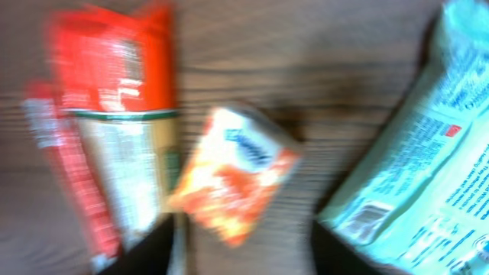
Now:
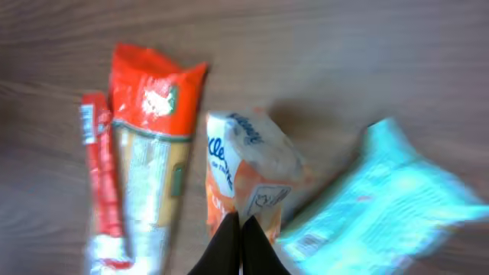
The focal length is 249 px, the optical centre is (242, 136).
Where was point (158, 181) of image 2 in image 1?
[148, 175]
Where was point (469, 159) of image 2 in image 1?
out of view
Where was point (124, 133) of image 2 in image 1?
[90, 123]
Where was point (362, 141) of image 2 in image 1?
[422, 50]
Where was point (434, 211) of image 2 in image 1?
out of view
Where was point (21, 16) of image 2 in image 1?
out of view
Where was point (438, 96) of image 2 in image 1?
out of view
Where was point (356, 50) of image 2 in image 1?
out of view
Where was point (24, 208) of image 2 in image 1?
[32, 237]
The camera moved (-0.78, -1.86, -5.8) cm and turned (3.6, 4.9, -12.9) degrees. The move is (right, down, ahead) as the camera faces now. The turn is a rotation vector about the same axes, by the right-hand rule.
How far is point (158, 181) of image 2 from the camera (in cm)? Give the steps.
Match in image 1: (148, 175)
Lens distortion: small
Corrected for the turn = (148, 175) rotated by (-3.6, -4.9, 12.9) degrees = (113, 167)
Shift in x = 113 − 158 = -45 px
Pixels from centre = 113 − 242 = -129 px
Depth = (focal length × move right − pixels from centre × move ahead) ÷ shift = (249 × (-0.78) − (-129) × (-5.8)) ÷ (-45) = (-194.22 − 748.2) ÷ (-45) = -942.42 ÷ (-45) = 20.9 cm
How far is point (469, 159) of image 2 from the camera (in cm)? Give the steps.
Match in image 1: out of view, so can't triangulate
Estimated depth ≈ 16.7 cm
